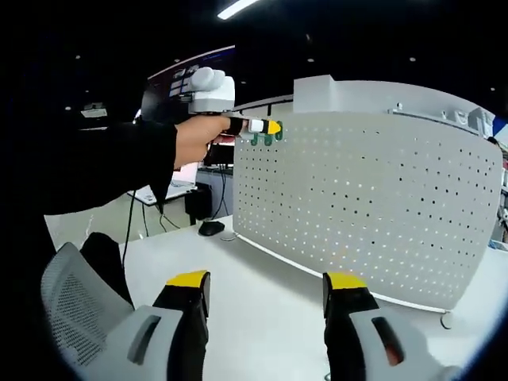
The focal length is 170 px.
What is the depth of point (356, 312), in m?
0.052
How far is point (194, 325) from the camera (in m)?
0.056
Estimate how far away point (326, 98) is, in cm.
239.9
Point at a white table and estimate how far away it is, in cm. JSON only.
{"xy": [262, 262], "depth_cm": 41.6}
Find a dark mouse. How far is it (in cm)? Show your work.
Position in the image: (210, 228)
Edge pixels: (199, 228), (224, 228)
Apparent size = 224 − 199 = 25 px
Real size ≈ 8.8 cm
Depth = focal length × real size / apparent size = 170 × 8.8 / 25 = 59.8 cm
